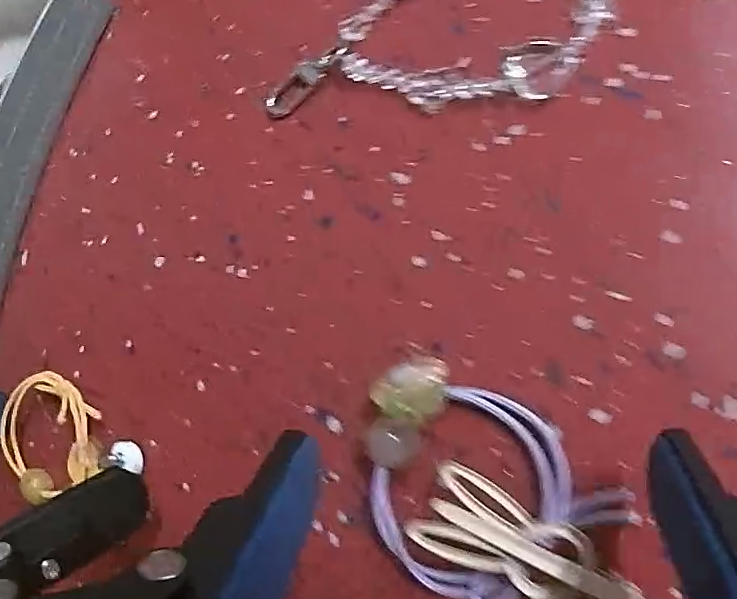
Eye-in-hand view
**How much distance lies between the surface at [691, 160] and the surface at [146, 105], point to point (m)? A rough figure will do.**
0.19 m

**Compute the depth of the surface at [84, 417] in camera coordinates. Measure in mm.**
191 mm

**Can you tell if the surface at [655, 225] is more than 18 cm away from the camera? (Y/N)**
N

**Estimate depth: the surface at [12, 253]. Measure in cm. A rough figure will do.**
23 cm

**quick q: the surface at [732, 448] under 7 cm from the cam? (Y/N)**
N

